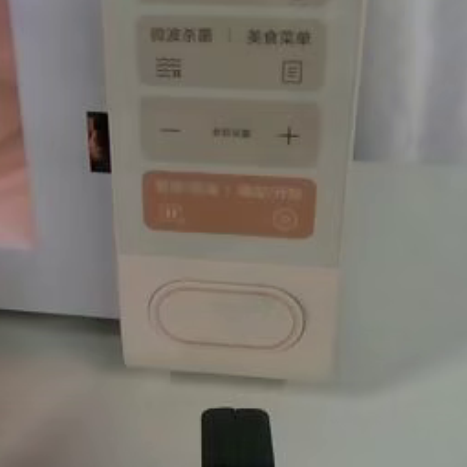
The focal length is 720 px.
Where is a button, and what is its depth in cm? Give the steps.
Position in the image: (228, 315)
Opposite edges: (149, 309), (304, 321)
Size in pixels = sqrt((304 - 149)^2 + (321 - 309)^2) = 155 px
Real size ≈ 5.7 cm
Distance from the camera = focal length * real size / size in pixels = 720 * 5.7 / 155 = 26.5 cm
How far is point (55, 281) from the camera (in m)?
0.27
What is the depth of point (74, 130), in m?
0.24
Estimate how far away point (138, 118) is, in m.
0.24
